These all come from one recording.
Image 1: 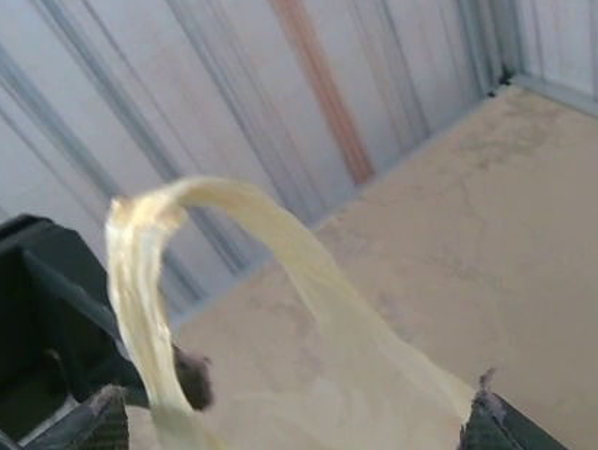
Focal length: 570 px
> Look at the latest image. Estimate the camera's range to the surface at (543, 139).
69.9 cm
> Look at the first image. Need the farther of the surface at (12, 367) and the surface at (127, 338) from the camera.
the surface at (12, 367)
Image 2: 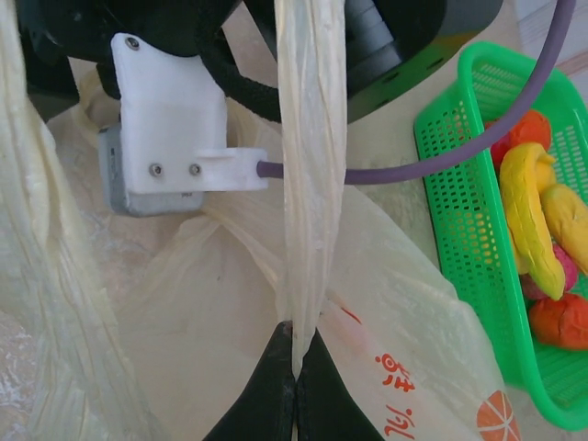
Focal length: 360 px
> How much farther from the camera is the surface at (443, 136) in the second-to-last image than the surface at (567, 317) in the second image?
36.9 cm
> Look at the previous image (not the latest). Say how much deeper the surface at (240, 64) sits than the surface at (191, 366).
51.3 cm
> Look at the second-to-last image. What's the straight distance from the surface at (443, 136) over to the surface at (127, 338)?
69.1 cm
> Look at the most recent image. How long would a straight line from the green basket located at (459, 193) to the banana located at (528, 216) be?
7.6 cm
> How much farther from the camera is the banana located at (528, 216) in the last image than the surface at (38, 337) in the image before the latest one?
16.3 cm
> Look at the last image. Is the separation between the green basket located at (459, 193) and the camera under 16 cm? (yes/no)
no
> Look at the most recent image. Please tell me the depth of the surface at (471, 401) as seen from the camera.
26.0 cm
